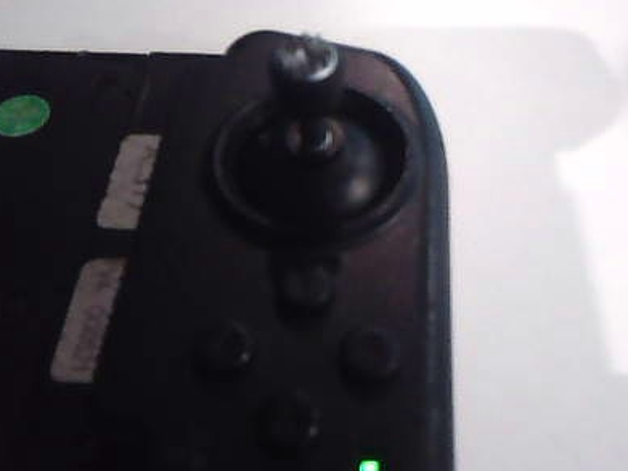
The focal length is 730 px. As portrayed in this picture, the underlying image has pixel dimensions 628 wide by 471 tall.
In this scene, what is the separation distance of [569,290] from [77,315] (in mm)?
87

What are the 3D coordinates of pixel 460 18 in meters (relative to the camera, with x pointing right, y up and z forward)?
(0.035, 0.053, 0.175)

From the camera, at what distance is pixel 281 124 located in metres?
0.10

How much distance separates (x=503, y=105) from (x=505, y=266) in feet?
0.13

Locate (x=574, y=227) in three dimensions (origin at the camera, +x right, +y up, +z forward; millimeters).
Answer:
(52, 2, 143)

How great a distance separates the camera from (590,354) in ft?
0.42

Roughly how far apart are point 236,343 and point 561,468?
6.4cm

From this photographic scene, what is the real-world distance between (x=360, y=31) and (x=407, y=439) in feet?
0.38

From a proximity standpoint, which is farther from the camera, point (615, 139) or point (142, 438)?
point (615, 139)

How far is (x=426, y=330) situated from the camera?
0.09 metres

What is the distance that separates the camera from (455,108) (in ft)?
0.53

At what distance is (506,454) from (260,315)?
0.06m

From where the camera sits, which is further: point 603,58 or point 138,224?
point 603,58

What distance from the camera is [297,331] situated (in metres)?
0.09

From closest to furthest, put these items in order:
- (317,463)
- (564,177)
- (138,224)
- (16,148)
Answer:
1. (317,463)
2. (138,224)
3. (16,148)
4. (564,177)

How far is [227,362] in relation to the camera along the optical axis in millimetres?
89

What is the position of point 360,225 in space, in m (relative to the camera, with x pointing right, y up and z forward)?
(0.006, 0.001, 0.098)

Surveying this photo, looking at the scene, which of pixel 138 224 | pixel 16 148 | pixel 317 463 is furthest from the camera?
pixel 16 148

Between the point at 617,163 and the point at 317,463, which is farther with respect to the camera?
the point at 617,163

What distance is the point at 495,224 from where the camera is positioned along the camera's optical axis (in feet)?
0.47

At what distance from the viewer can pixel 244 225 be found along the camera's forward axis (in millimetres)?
100

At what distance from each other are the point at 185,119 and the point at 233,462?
5.5 cm

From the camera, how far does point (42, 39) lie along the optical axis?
0.590ft
